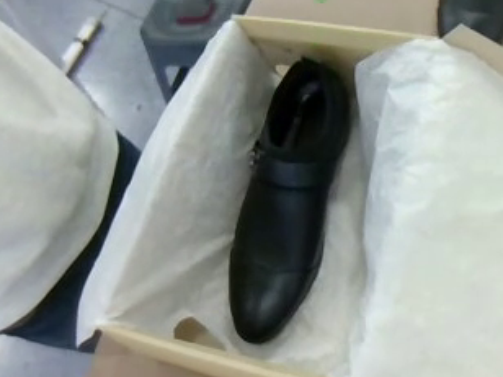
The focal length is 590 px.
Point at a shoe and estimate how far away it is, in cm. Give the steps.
Pixel: (283, 201)
Opposite edges: (256, 342), (319, 62)
Apparent size = sqrt((319 - 256)**2 + (342 - 62)**2) = 287 px
Real size ~ 27.5 cm
Distance = focal length * real size / apparent size = 590 * 27.5 / 287 = 56.5 cm
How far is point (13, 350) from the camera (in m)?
1.604
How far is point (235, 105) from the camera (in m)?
0.576
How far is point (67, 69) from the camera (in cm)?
193.9
